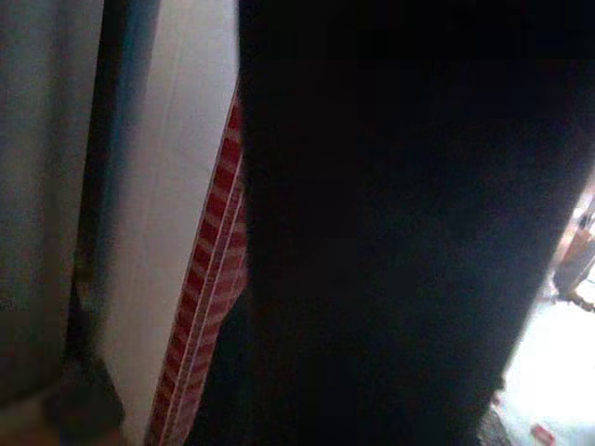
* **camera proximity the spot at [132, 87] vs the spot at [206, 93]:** the spot at [206, 93]
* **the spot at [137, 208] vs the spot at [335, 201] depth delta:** 30.0 inches
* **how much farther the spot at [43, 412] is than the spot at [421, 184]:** 32.8 inches
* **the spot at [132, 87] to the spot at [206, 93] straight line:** 10.1 inches
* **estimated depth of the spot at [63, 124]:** 26.5 inches
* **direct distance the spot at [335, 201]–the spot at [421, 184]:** 0.5 inches
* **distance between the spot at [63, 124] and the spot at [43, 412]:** 26.4 inches
